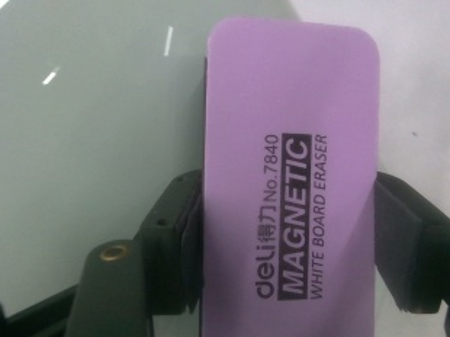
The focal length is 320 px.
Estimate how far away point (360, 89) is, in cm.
8.5
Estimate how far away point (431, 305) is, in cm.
7.1
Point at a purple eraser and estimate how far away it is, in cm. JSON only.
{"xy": [291, 131], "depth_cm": 8.2}
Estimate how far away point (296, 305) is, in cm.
7.9
